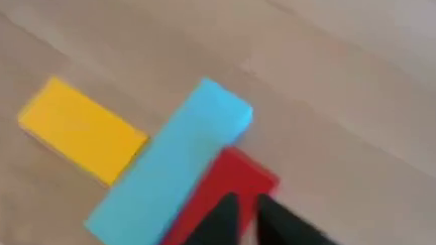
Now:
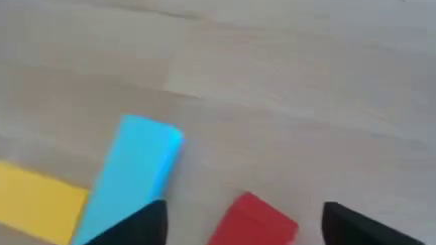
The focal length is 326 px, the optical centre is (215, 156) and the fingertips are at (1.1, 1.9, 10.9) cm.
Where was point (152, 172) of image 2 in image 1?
[217, 139]
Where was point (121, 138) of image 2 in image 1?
[196, 99]
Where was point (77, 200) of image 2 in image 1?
[134, 142]
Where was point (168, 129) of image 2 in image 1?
[243, 105]
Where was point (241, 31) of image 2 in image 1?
[330, 44]
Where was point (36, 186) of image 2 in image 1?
[95, 115]
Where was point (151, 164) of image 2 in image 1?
[219, 134]
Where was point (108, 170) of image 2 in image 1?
[173, 124]
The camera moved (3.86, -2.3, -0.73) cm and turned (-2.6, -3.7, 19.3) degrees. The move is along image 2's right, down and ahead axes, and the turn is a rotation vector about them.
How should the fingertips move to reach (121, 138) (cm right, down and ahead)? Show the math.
Same point in image 1: (196, 99)
Lens distortion: small
With the camera's turn undone = (196, 99) rotated by (2.6, 3.7, -19.3) degrees = (196, 90)
Shift in x = 196 - 121 = 75 px
Pixels from centre = 196 - 215 = -19 px
Depth = (focal length · move right - pixels from centre · move ahead) / shift = (326 · 3.86 - (-19) · (-0.73)) / 75 = (1258.36 - 13.87) / 75 = 1244.49 / 75 = 16.6 cm
Right of the camera = (x - centre x) · depth / focal length = (121 - 215) · 16.6 / 326 = -4.8 cm
Down from the camera = (y - centre y) · depth / focal length = (138 - 156) · 16.6 / 326 = -0.9 cm
Offset = (right, down, depth) - fingertips = (-4.8, -0.9, 16.6) - (1.1, 1.9, 10.9) = (-5.9, -2.8, 5.7) cm
Between the fingers? no
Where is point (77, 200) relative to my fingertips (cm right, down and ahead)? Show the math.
Same point in image 1: (134, 142)
Lens distortion: small
With the camera's turn undone = (134, 142) rotated by (2.6, 3.7, -19.3) degrees = (153, 151)
Shift in x = 153 - 77 = 76 px
Pixels from centre = 153 - 215 = -62 px
Depth = (focal length · move right - pixels from centre · move ahead) / shift = (326 · 3.86 - (-62) · (-0.73)) / 76 = (1258.36 - 45.26) / 76 = 1213.1 / 76 = 16.0 cm
Right of the camera = (x - centre x) · depth / focal length = (77 - 215) · 16.0 / 326 = -6.8 cm
Down from the camera = (y - centre y) · depth / focal length = (200 - 156) · 16.0 / 326 = 2.2 cm
Offset = (right, down, depth) - fingertips = (-6.8, 2.2, 16.0) - (1.1, 1.9, 10.9) = (-7.9, 0.3, 5.1) cm
Between the fingers? no
